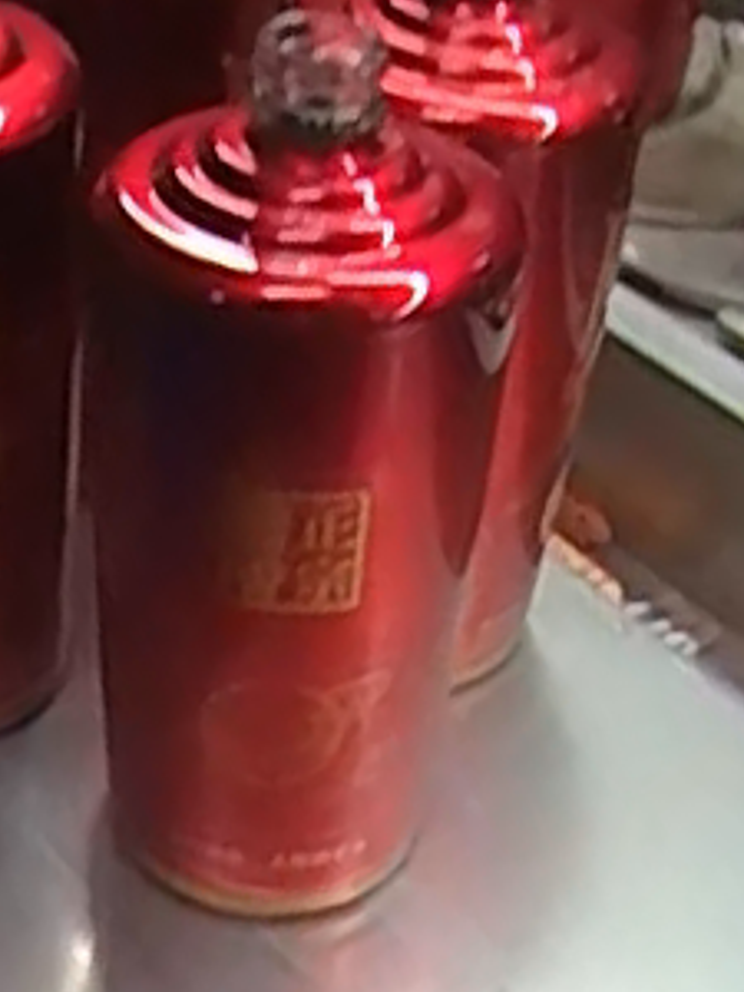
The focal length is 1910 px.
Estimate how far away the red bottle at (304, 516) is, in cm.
41.5
